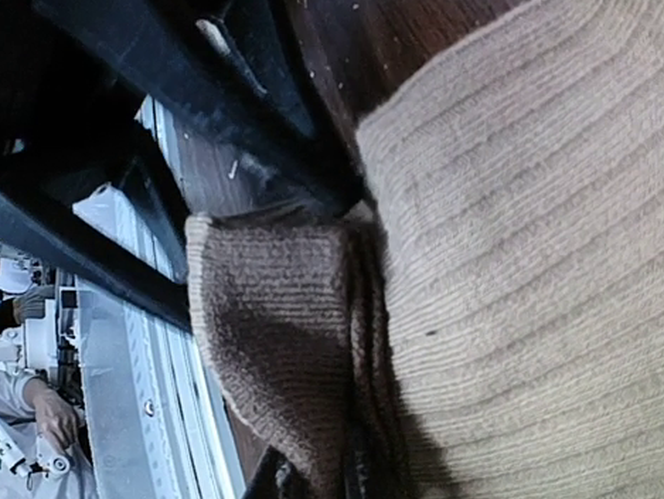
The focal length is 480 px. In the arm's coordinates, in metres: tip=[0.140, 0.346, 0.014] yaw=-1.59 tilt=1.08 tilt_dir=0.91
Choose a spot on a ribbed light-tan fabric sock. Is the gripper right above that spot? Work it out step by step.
Ribbed light-tan fabric sock: pixel (567, 167)
Going straight down, the gripper lands at: (365, 436)
Error right in the picture ≈ 0.049 m
Error up in the picture ≈ 0.053 m
Picture right, in the arm's axes = (cos(yaw), sin(yaw)) = (cos(-1.59), sin(-1.59)) = (-0.019, -1.000)
Picture up, in the arm's axes = (-sin(yaw), cos(yaw)) = (1.000, -0.019)
Move = error right × picture right + error up × picture up = 0.049 × (-0.019, -1.000) + 0.053 × (1.000, -0.019) = (0.052, -0.050) m
New position = tip + move = (0.140, 0.346) + (0.052, -0.050) = (0.192, 0.296) m
Distance to move = √(0.052² + (-0.050)²) = 0.072 m
Lined up (within 0.02 m)? 0.072 ≥ 0.02, so no
